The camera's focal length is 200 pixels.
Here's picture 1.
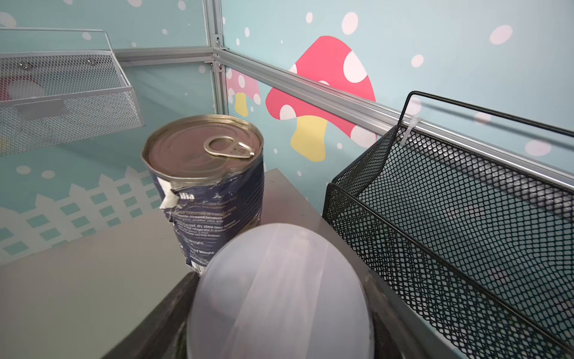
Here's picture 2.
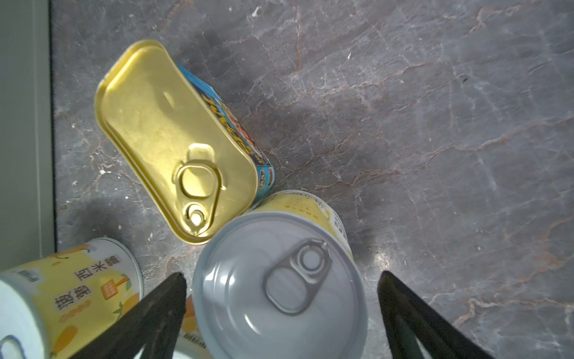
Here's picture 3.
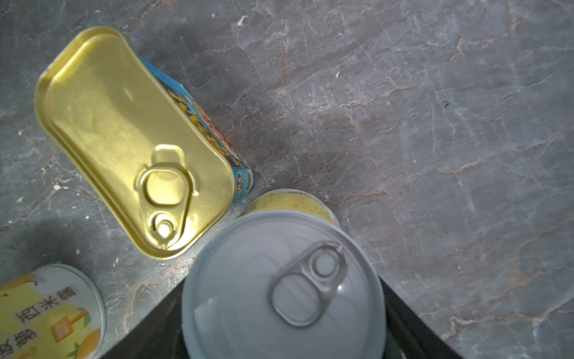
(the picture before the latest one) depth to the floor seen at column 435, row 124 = 124 mm.
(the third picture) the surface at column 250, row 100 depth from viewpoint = 135 mm.
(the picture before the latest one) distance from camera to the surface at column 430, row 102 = 124 mm.
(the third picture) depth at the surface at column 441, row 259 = 127 mm.
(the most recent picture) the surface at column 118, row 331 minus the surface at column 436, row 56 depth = 23 mm.
